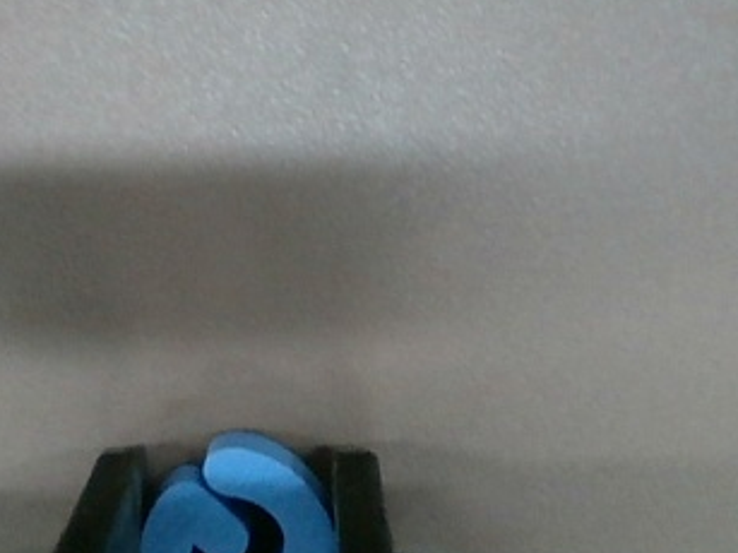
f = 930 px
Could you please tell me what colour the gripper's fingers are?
Black
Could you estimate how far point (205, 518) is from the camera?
148 mm.
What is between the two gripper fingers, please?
A blue curled object
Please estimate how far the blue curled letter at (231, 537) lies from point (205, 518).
5 mm.
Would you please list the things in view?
A blue curled object, two dark gripper fingers and a plain greyish surface with shadows on it are in view.
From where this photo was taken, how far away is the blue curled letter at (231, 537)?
148 mm.
